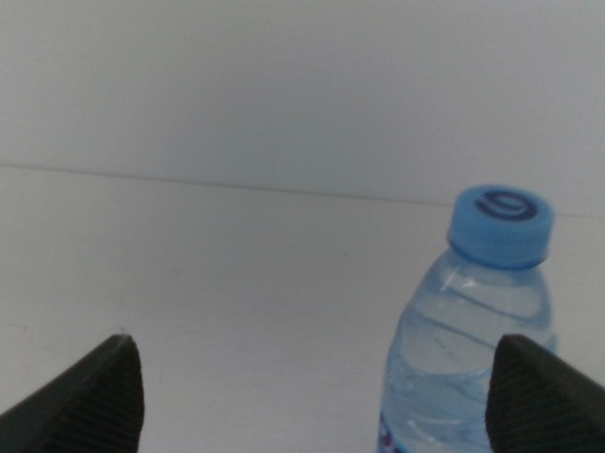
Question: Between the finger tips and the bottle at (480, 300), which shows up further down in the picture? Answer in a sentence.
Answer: In the picture, the finger tips appear further down.

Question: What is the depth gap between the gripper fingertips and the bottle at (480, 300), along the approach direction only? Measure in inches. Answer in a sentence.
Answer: The axial distance from the jaws to the bottle at (480, 300) is 2.8 in.

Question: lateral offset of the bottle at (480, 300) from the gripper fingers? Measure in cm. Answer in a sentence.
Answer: Measured left/right from the fingertips, the bottle at (480, 300) sits 5.9 cm to the right.

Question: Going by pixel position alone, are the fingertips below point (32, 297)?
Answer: Yes.

